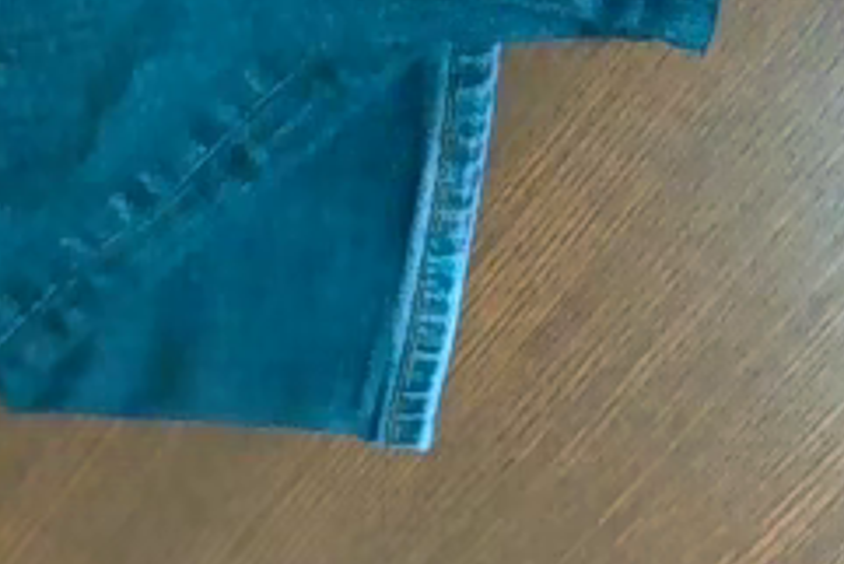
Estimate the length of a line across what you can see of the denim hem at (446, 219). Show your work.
Real size ≈ 10.3 cm
Edge pixels: (400, 447), (481, 49)
Apparent size = sqrt((481 - 400)^2 + (447 - 49)^2) = 406 px
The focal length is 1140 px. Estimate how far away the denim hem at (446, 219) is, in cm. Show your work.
Depth = focal length * real size / apparent size = 1140 * 10.3 / 406 = 28.9 cm
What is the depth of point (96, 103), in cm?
24.5
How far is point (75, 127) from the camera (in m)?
0.25
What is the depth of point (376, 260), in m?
0.29
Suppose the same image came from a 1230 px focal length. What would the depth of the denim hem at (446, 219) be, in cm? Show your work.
Depth = focal length * real size / apparent size = 1230 * 10.3 / 406 = 31.2 cm
